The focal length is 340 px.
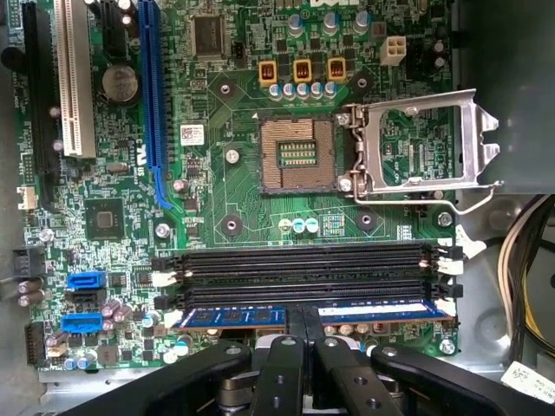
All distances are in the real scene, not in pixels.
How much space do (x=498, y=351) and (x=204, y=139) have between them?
214 millimetres

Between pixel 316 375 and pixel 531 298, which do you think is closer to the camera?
pixel 316 375

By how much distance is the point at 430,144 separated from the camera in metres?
0.188

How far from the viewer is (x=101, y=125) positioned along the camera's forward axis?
0.627 ft

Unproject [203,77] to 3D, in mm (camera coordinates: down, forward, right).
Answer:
(-74, 189, -41)

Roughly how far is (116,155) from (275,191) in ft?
0.299

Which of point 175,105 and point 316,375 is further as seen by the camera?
point 175,105

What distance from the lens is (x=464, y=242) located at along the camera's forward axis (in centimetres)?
19.5

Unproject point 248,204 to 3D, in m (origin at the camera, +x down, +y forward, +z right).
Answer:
(-0.004, 0.191, -0.016)

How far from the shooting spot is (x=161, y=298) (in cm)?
17.5

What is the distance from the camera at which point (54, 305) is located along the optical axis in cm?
19.6

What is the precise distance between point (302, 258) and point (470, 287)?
10.4 cm

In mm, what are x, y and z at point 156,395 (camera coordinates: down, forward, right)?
(46, 84, -30)

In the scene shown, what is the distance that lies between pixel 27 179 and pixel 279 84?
152mm

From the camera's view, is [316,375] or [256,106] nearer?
[316,375]

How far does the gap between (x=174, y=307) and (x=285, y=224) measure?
0.074 metres

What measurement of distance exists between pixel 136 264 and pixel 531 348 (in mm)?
230

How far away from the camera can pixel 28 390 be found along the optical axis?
196mm

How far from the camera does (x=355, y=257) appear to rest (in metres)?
0.187

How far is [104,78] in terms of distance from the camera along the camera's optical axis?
7.27 inches

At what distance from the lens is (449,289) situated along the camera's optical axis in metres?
0.175
